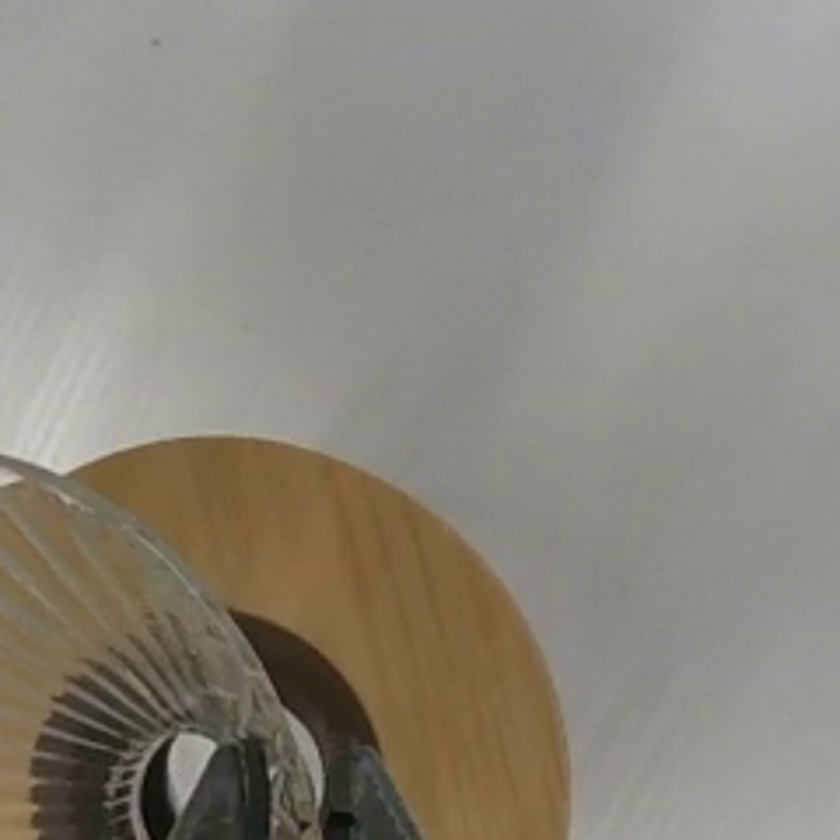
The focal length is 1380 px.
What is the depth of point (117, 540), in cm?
18.2
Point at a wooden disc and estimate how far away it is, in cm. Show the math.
Pixel: (313, 544)
Endpoints: (205, 438), (569, 826)
Size in the image = sqrt((569 - 205)**2 + (826 - 438)**2) = 532 px
True size ~ 8.7 cm
Depth = focal length * true size / size in the image = 1380 * 8.7 / 532 = 22.6 cm
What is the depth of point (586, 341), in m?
0.359
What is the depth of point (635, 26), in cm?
35.8
